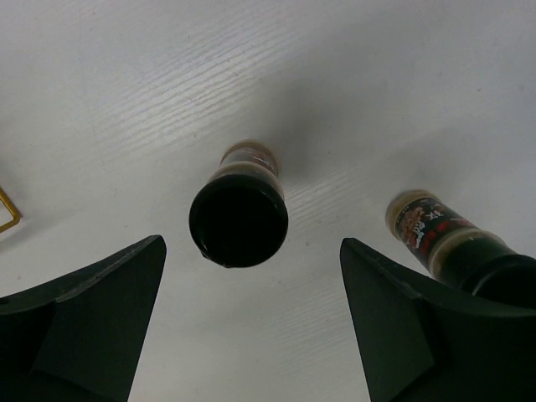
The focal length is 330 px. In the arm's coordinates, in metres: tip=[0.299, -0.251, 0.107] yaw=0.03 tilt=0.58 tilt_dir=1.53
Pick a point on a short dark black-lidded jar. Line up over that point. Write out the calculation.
Short dark black-lidded jar: at (239, 217)
Going straight down, the gripper lands at: (252, 243)
Gap right in the picture ≈ -0.005 m
Gap up in the picture ≈ 0.018 m
Picture right, in the arm's axes = (cos(yaw), sin(yaw)) = (cos(0.03), sin(0.03)) = (1.000, 0.030)
Picture up, in the arm's axes = (-sin(yaw), cos(yaw)) = (-0.030, 1.000)
Move = gap right × picture right + gap up × picture up = -0.005 × (1.000, 0.030) + 0.018 × (-0.030, 1.000) = (-0.006, 0.018) m
Goal = tip + move = (0.299, -0.251) + (-0.006, 0.018) = (0.293, -0.233) m
Length of the move = √((-0.006)² + 0.018²) = 0.019 m
Lined up before moving (within 0.02 m)? 0.019 < 0.02, so yes
